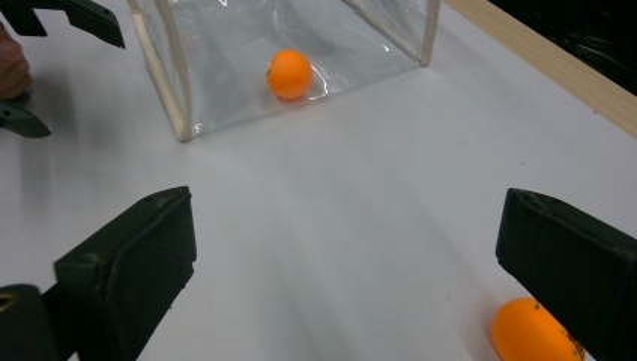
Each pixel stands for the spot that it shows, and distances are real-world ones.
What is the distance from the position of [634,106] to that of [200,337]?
1.478 feet

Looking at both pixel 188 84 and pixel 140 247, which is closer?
pixel 140 247

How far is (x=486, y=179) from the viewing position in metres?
0.25

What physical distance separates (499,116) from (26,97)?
1.350 ft

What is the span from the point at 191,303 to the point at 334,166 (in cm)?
13.4

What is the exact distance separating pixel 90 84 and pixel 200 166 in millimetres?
144

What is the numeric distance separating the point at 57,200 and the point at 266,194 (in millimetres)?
143

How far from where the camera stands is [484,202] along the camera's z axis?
23.7 centimetres

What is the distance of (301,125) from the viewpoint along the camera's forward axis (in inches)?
10.74

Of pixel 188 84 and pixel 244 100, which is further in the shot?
pixel 244 100

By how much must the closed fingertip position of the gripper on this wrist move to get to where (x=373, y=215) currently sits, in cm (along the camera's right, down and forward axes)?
(3.0, 1.6, 11.4)

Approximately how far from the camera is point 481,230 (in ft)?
0.73

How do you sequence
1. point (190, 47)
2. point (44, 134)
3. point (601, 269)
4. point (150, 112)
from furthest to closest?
point (190, 47), point (150, 112), point (44, 134), point (601, 269)

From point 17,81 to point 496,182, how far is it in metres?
0.39

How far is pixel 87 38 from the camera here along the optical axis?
12.91 inches

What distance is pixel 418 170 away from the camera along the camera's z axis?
0.25m

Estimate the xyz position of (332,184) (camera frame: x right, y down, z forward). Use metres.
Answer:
(0.012, 0.002, 0.241)

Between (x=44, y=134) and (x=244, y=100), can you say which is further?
(x=244, y=100)

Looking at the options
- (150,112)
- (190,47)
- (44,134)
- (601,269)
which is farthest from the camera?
(190,47)

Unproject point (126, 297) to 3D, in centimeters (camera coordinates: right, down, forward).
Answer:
(-3.5, 2.2, 6.0)

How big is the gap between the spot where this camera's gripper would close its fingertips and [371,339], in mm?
109

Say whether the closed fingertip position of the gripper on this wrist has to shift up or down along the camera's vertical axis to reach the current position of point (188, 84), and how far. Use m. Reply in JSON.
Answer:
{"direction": "up", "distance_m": 0.072}

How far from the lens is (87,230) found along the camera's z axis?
0.694 feet

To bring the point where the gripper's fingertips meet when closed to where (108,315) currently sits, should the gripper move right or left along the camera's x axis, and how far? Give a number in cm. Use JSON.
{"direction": "left", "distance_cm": 4.5}

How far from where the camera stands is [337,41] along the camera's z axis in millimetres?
346

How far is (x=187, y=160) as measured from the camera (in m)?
0.25

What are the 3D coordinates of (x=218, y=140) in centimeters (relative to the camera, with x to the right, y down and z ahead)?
(-7.8, -3.2, 26.0)
